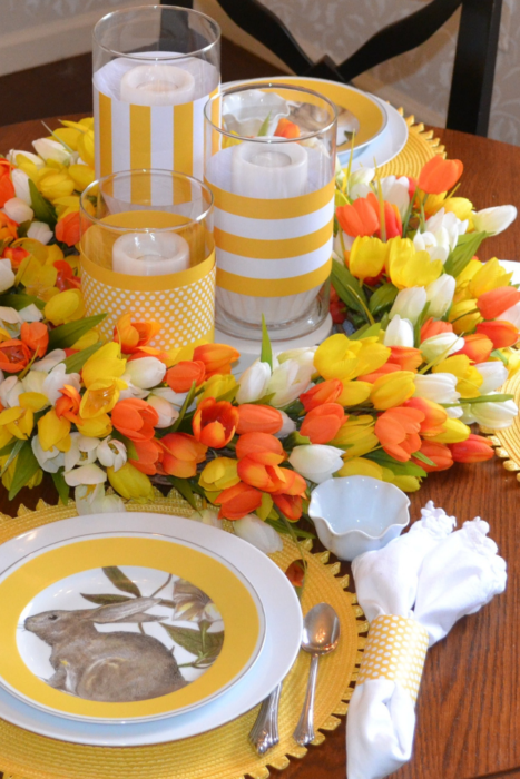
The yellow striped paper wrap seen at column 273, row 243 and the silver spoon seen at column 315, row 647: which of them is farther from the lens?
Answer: yellow striped paper wrap
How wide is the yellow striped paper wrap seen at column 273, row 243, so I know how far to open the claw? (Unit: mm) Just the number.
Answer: 104
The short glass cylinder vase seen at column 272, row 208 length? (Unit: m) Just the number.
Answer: 0.229
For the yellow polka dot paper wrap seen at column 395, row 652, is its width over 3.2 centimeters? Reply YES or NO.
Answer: YES
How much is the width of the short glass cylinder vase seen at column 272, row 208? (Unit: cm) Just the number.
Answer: 10.4
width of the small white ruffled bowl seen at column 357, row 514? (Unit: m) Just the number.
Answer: 0.079
